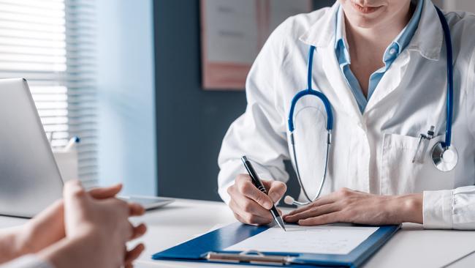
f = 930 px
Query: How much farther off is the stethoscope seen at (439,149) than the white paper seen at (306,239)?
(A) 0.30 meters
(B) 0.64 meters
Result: A
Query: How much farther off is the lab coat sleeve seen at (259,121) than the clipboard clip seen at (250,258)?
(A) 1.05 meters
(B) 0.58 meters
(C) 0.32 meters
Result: B
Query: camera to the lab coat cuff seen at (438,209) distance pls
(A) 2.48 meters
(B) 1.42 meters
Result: B
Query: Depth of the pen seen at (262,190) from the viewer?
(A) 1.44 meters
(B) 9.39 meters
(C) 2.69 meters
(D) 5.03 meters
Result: A
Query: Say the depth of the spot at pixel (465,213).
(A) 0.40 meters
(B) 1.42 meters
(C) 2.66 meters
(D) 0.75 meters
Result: B
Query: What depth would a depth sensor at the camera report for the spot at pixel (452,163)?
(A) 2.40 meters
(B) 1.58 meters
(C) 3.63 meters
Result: B
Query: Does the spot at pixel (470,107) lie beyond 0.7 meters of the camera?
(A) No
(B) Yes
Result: B
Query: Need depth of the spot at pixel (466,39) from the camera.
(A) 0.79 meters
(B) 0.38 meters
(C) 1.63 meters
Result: C
